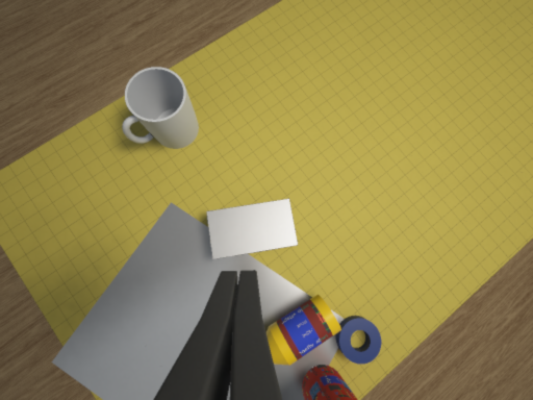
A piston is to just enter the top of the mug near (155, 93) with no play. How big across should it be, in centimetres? 7.8 centimeters.
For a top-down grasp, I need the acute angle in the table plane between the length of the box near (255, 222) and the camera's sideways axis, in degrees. 9°.
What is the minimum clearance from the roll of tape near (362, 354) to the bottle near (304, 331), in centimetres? 1.0 centimeters.
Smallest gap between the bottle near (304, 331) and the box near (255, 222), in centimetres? 8.2 centimeters.
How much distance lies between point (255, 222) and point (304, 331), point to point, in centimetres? 17.4 centimeters.
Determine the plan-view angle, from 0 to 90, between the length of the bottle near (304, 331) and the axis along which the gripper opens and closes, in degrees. 29°.
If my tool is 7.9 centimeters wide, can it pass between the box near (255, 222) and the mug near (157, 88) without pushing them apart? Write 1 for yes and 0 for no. 1
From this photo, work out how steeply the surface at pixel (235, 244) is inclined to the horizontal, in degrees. 0°.
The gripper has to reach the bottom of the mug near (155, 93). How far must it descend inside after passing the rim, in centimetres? 10.7 centimeters.
